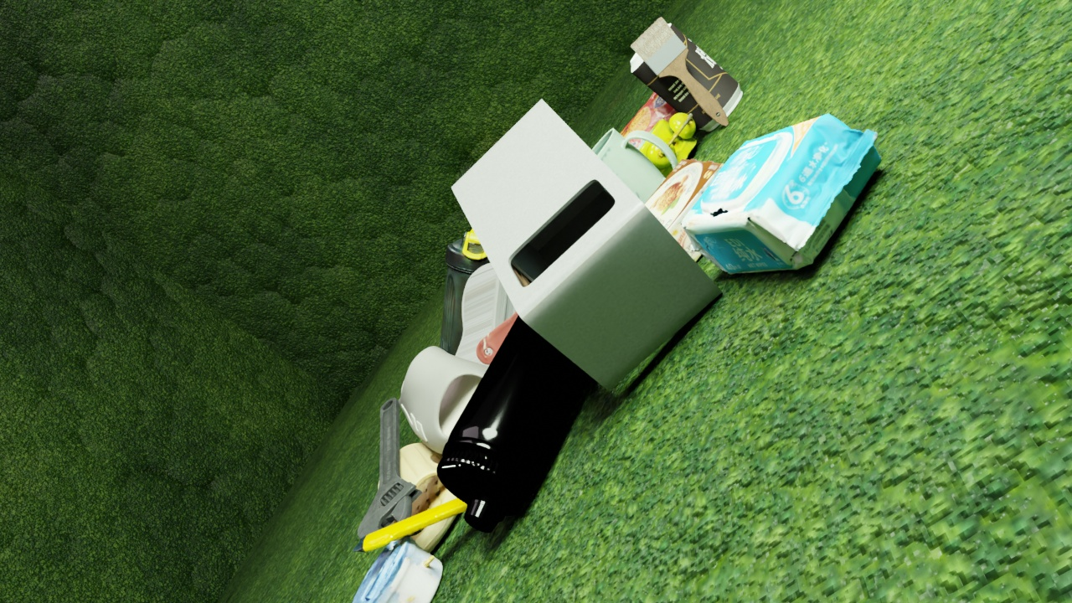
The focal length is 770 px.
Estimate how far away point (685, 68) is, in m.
0.87
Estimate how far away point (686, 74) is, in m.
0.90
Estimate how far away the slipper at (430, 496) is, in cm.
88.7
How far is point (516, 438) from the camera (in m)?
0.63
